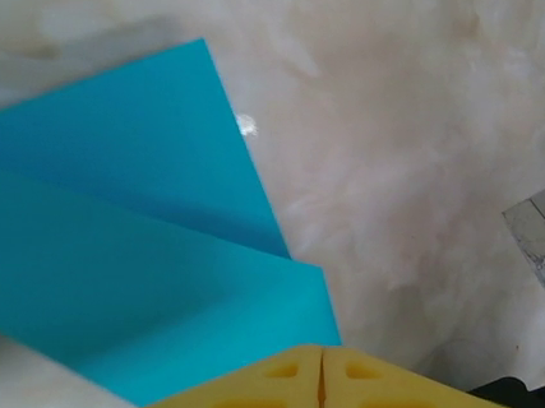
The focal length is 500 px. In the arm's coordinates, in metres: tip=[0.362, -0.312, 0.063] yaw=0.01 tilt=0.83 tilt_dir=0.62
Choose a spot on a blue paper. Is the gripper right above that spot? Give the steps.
Blue paper: at (114, 313)
Spot straight below the gripper: (220, 324)
Offset right in the picture ≈ -0.025 m
Offset up in the picture ≈ 0.007 m
Picture right, in the arm's axes = (cos(yaw), sin(yaw)) = (cos(0.01), sin(0.01)) = (1.000, 0.010)
Picture up, in the arm's axes = (-sin(yaw), cos(yaw)) = (-0.010, 1.000)
Move = offset right * picture right + offset up * picture up = -0.025 * (1.000, 0.010) + 0.007 * (-0.010, 1.000) = (-0.025, 0.007) m
New position = tip + move = (0.362, -0.312) + (-0.025, 0.007) = (0.337, -0.305) m
Distance to move = sqrt((-0.025)^2 + 0.007^2) = 0.026 m
Lined up (within 0.02 m)? 0.026 >= 0.02, so no
